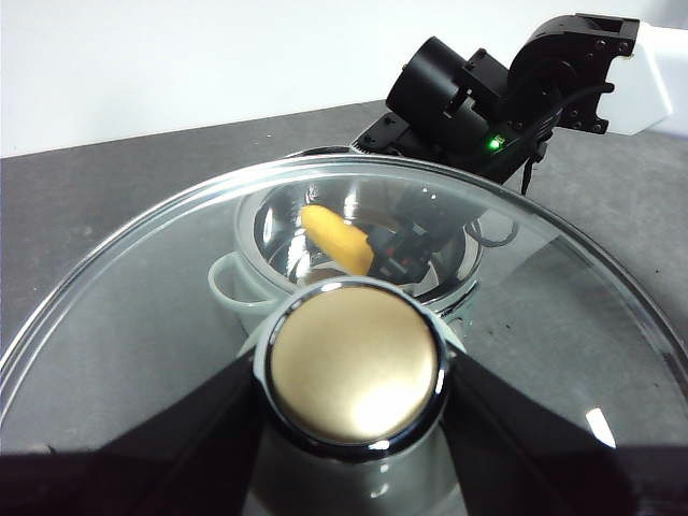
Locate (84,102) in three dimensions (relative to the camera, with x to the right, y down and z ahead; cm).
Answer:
(-37.9, -22.2, 69.6)

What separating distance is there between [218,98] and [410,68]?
1.741 feet

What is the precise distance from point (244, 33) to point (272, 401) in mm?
748

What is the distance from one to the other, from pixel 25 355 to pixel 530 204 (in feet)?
0.60

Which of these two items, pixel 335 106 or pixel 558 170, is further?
pixel 335 106

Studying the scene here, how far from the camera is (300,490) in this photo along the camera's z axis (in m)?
0.11

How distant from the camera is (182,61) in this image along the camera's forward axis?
72.0 centimetres

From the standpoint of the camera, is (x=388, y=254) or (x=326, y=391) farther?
(x=388, y=254)

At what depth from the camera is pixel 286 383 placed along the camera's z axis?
0.10m

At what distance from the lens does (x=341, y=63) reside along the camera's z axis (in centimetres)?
84.2

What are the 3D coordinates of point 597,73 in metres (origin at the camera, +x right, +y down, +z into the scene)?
(0.151, -0.114, 0.302)

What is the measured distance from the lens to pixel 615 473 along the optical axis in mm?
56

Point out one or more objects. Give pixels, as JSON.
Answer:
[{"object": "lid", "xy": [141, 290]}]

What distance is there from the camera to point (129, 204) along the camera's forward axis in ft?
2.13

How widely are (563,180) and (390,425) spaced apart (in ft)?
2.55

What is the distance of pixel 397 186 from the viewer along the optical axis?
0.659ft

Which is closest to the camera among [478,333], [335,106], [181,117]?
[478,333]

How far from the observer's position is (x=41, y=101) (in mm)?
669
